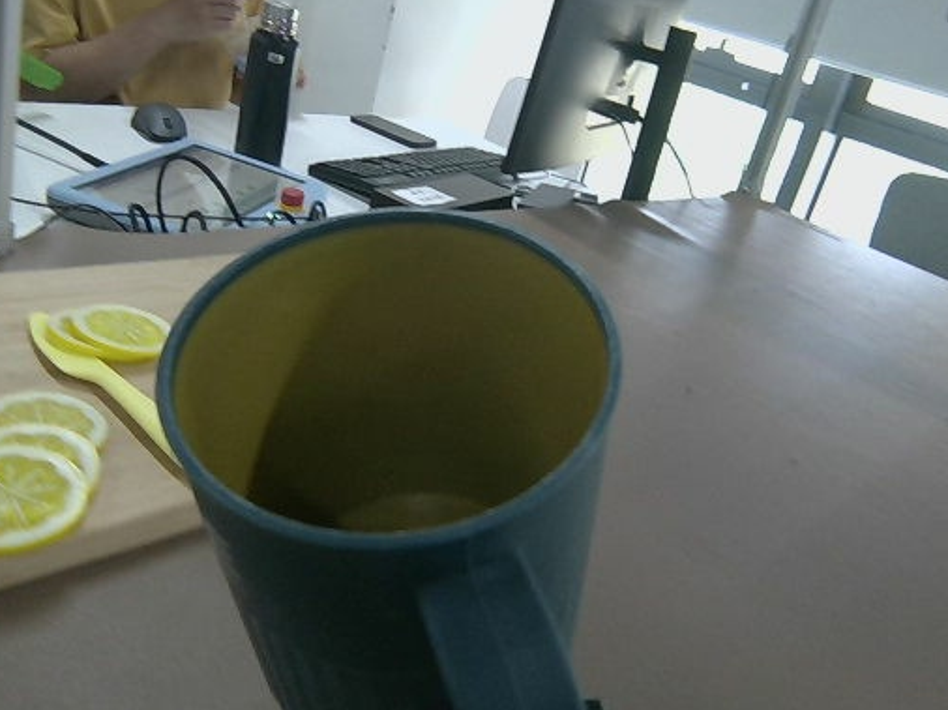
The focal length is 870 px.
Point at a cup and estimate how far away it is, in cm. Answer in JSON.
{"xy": [398, 538], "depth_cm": 11.5}
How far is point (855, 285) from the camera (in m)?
1.058
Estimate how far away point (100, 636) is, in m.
0.329
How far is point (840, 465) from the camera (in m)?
0.603
